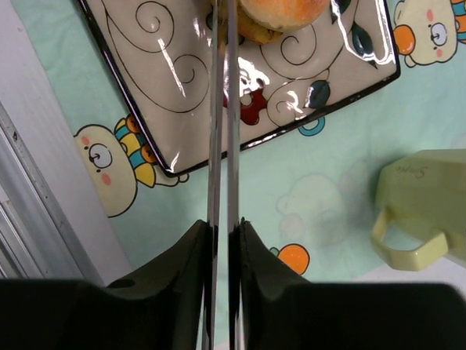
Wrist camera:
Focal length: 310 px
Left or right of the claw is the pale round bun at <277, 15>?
For the pale round bun at <277, 15>, it's right.
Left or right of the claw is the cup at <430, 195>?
For the cup at <430, 195>, it's right.
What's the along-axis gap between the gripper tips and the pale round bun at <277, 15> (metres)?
Roughly 0.121 metres.
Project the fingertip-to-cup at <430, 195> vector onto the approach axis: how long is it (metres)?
It's 0.048 metres.
